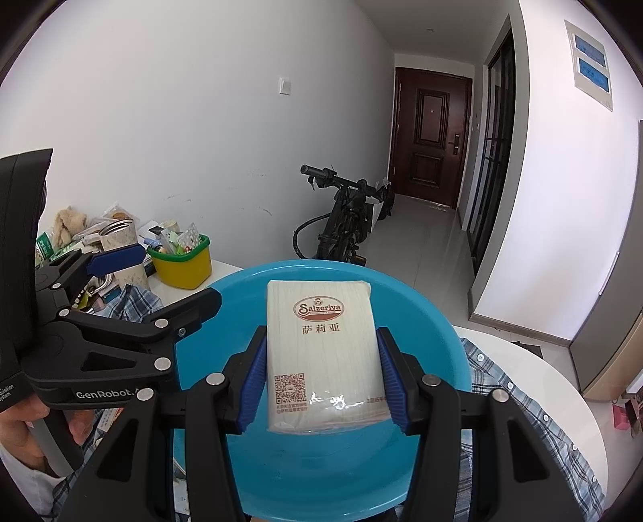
Question: What is the depth separation between the point at (x=298, y=368) and the blue basin at (x=434, y=321), the farther of the two (inches)? Number only. Write "missing" for anything that's not in the picture.
Answer: 7.3

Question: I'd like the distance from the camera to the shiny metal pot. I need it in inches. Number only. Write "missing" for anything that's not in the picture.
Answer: missing

Question: I want to know how far the tissue pack is from the camera. I need it in inches. Number only. Write "missing" for anything that's not in the picture.
Answer: 3.9

